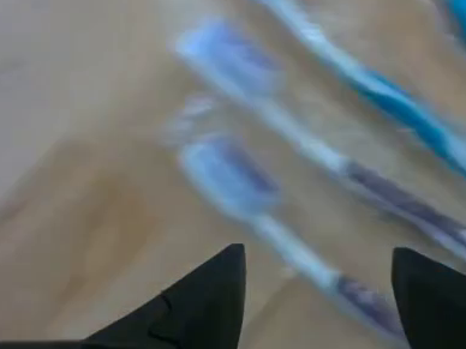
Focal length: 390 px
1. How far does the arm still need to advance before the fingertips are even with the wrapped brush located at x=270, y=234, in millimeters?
about 83 millimeters
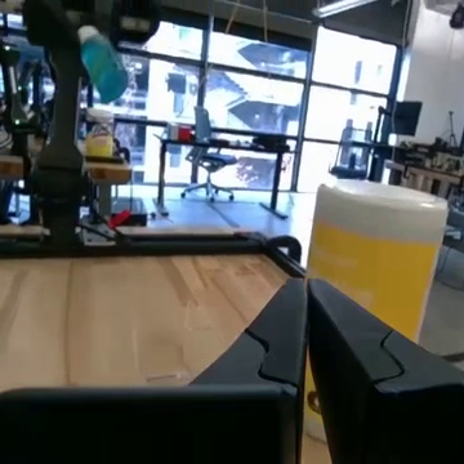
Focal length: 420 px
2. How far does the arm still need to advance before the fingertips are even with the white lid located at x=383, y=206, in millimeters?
about 197 millimeters
